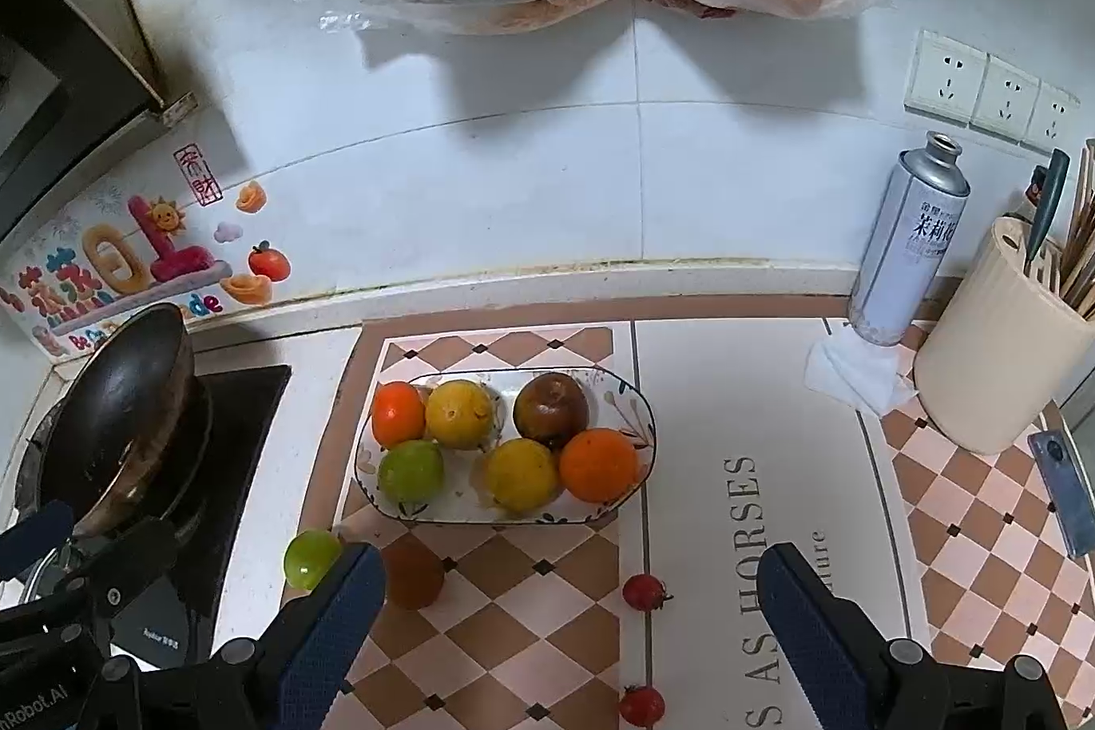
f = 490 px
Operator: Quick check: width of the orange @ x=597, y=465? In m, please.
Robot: Around 0.061 m.
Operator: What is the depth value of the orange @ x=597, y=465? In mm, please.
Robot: Around 375 mm.
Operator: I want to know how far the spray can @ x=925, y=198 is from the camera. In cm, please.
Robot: Around 32.7 cm.
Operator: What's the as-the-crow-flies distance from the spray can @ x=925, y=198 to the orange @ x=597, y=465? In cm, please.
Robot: Around 38.2 cm.
